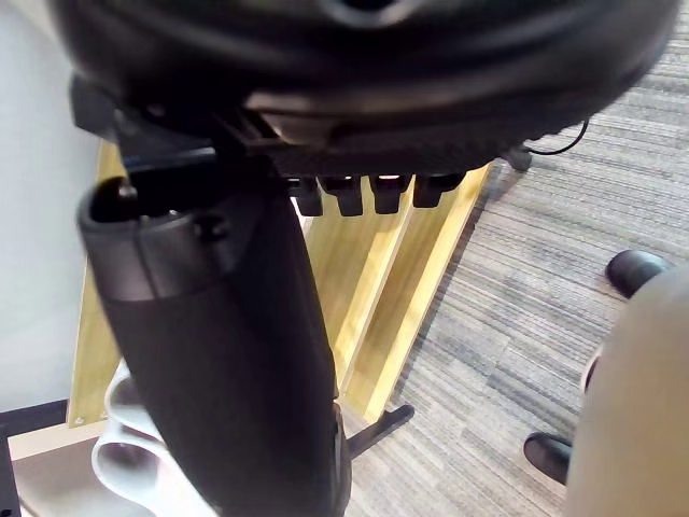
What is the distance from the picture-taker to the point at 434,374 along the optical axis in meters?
0.63

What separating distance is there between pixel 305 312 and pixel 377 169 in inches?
1.29

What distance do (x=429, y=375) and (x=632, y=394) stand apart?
49.8cm

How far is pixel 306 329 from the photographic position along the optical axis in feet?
0.21

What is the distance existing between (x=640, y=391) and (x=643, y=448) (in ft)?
0.09

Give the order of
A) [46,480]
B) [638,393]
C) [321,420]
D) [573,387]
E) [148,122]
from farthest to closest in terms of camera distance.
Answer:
[573,387]
[46,480]
[638,393]
[321,420]
[148,122]

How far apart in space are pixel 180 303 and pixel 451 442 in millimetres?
684

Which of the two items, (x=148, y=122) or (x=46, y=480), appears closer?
(x=148, y=122)

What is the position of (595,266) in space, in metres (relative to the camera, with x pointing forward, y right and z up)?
(0.486, 0.364, -0.006)

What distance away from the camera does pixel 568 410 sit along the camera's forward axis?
0.50m

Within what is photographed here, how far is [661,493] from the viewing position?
123 millimetres

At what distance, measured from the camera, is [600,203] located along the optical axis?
48.5 centimetres

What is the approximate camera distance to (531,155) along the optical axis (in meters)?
0.54

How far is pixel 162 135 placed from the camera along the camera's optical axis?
4.8 centimetres

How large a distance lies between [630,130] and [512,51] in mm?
594

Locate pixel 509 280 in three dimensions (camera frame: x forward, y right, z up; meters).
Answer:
(0.556, 0.269, -0.031)

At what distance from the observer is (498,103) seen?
0.150 ft

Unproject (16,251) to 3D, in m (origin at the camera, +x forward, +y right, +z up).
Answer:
(0.299, -0.319, 0.011)

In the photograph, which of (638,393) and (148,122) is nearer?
(148,122)

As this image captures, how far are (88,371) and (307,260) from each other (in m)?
0.45

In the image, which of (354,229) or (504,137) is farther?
(354,229)

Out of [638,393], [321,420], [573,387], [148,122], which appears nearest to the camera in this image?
[148,122]

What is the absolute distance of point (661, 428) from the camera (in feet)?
0.45
